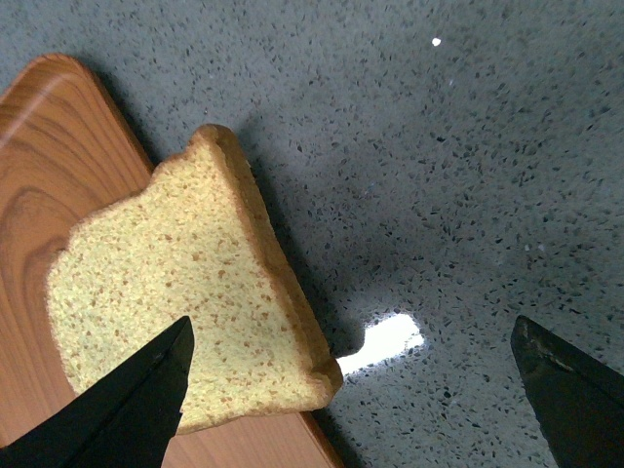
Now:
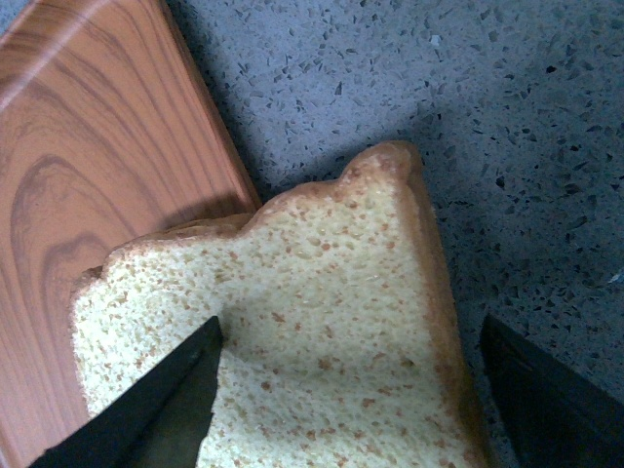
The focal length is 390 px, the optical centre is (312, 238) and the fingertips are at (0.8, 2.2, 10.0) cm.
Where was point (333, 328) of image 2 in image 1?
[196, 233]
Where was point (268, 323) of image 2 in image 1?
[163, 242]
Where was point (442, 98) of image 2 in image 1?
[261, 107]
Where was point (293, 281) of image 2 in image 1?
[172, 212]
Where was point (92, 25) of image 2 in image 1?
[51, 96]
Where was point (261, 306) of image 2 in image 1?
[159, 233]
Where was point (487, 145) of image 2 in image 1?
[288, 129]
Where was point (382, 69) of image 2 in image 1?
[227, 96]
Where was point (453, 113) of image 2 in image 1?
[268, 114]
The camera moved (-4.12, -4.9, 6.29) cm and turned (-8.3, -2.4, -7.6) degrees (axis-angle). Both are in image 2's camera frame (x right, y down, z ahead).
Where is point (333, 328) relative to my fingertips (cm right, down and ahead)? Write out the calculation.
Match in image 1: (196, 233)
Lens distortion: small
With the camera's turn undone = (196, 233) rotated by (8.3, 2.4, 7.6) degrees = (217, 162)
Parallax in y = 162 − 328 = -166 px
Pixels from centre = 162 − 238 = -76 px
Depth = (focal length × move down − pixels from centre × move ahead) / parallax = (390 × (-4.9) − (-76) × 6.29) / (-166) = (-1911 − (-478.04)) / (-166) = -1432.96 / (-166) = 8.6 cm
Right of the camera = (x − centre x) × depth / focal length = (333 − 312) × 8.6 / 390 = 0.5 cm
Down from the camera = (y − centre y) × depth / focal length = (328 − 238) × 8.6 / 390 = 2.0 cm
From the fingertips = (right, down, depth) − fingertips = (0.5, 2.0, 8.6) − (0.8, 2.2, 10.0) = (-0.3, -0.2, -1.4) cm
Between the fingers? yes
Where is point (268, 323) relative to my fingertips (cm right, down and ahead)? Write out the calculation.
Match in image 1: (163, 242)
Lens distortion: small
With the camera's turn undone = (163, 242) rotated by (8.3, 2.4, 7.6) degrees = (184, 167)
Parallax in y = 167 − 323 = -156 px
Pixels from centre = 167 − 238 = -71 px
Depth = (focal length × move down − pixels from centre × move ahead) / parallax = (390 × (-4.9) − (-71) × 6.29) / (-156) = (-1911 − (-446.59)) / (-156) = -1464.41 / (-156) = 9.4 cm
Right of the camera = (x − centre x) × depth / focal length = (268 − 312) × 9.4 / 390 = -1.1 cm
Down from the camera = (y − centre y) × depth / focal length = (323 − 238) × 9.4 / 390 = 2.0 cm
From the fingertips = (right, down, depth) − fingertips = (-1.1, 2.0, 9.4) − (0.8, 2.2, 10.0) = (-1.9, -0.2, -0.6) cm
Between the fingers? yes
